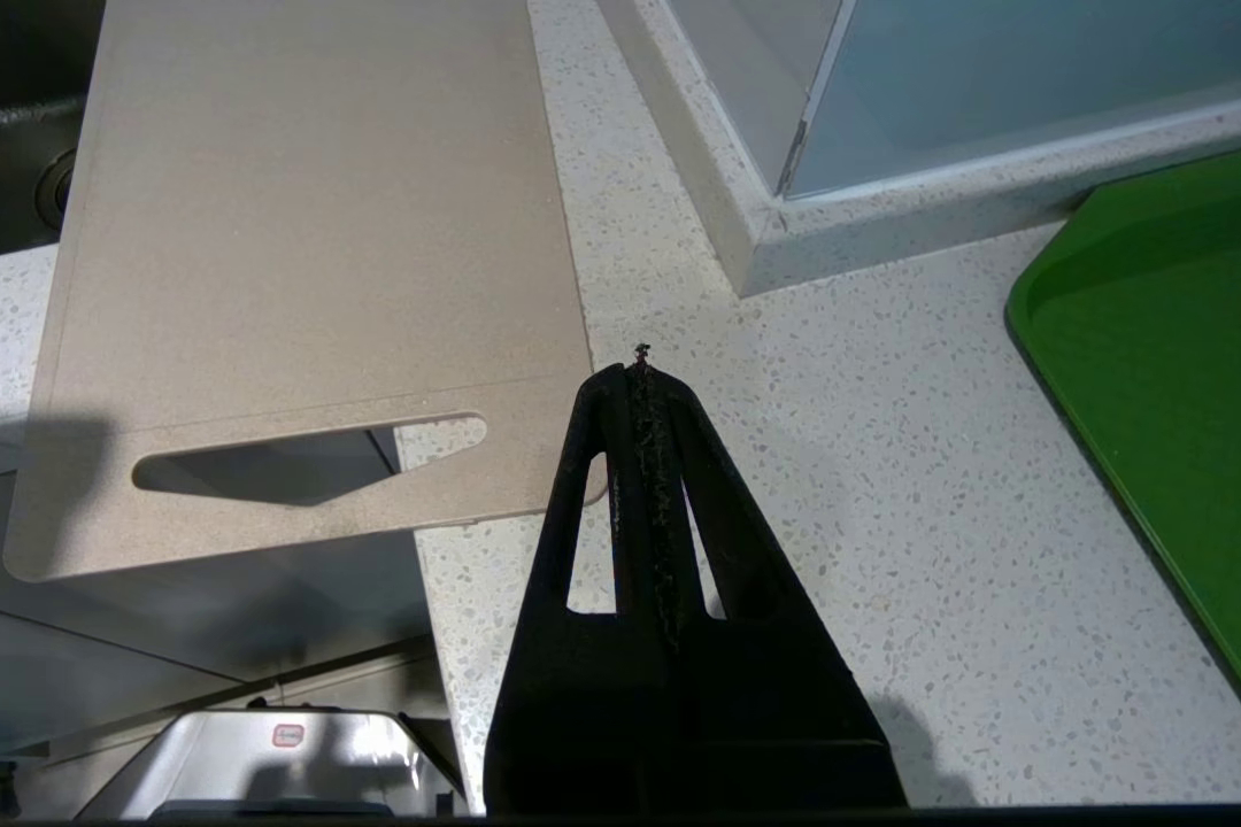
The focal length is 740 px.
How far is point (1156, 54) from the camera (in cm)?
29.4
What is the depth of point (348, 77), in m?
0.409
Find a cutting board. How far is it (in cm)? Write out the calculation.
Location: (308, 241)
Edge pixels: (52, 290), (578, 290)
Size in the image = 578 - 52 = 526 px
True size ≈ 25.3 cm
Depth = focal length * true size / size in the image = 740 * 25.3 / 526 = 35.6 cm
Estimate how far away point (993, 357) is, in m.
0.332
